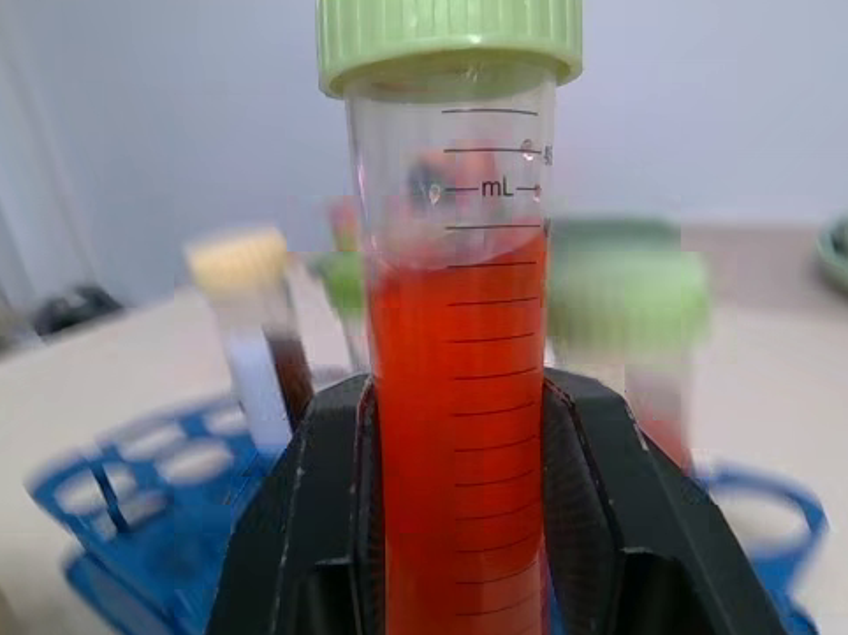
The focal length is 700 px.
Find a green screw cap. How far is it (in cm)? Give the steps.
Position in the image: (377, 14)
Opposite edges: (317, 33), (581, 33)
Apparent size = 581 - 317 = 264 px
True size: about 2.9 cm
Distance = focal length * true size / apparent size = 700 * 2.9 / 264 = 7.7 cm
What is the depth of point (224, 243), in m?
0.229
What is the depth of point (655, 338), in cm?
11.6
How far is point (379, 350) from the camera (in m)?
0.090
